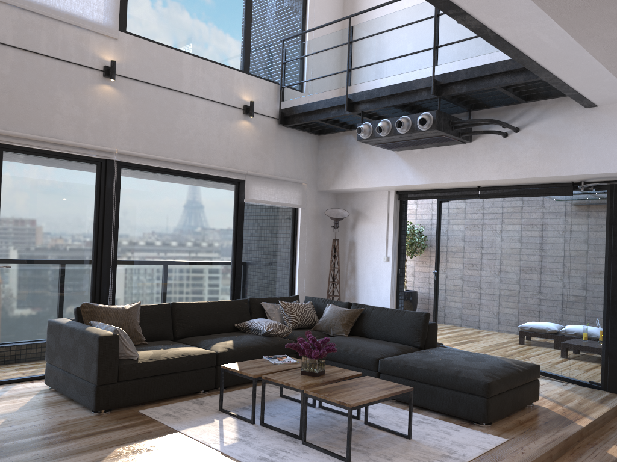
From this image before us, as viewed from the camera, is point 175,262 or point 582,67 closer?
point 582,67

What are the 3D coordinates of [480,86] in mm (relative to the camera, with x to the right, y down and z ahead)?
(1581, -1401, 4909)

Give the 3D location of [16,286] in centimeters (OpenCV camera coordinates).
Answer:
(-254, 41, 464)

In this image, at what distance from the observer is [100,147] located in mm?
5020

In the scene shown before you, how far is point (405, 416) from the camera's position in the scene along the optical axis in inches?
162

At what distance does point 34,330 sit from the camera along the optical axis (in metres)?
4.75

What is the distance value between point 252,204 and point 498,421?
12.2 feet

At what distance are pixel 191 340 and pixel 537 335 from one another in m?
3.74

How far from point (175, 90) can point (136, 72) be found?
17.7 inches

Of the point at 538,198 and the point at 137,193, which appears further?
the point at 538,198

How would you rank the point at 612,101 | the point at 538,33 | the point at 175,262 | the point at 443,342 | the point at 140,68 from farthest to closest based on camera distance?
the point at 443,342, the point at 175,262, the point at 140,68, the point at 612,101, the point at 538,33

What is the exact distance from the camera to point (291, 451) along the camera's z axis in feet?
10.9

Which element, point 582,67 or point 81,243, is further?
point 81,243

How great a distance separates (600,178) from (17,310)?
5.49 m

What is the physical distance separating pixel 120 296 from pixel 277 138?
2730 millimetres

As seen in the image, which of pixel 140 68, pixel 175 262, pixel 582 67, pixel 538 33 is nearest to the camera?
pixel 538 33

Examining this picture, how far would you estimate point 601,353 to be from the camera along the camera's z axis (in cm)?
526

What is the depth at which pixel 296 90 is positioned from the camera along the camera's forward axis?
651cm

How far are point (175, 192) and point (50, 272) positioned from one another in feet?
4.97

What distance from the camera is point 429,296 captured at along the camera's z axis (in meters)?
10.0

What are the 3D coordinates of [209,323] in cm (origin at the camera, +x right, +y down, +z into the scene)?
(-99, 84, 534)

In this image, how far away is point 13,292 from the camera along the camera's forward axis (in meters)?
4.63

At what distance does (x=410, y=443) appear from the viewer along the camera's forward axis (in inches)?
139
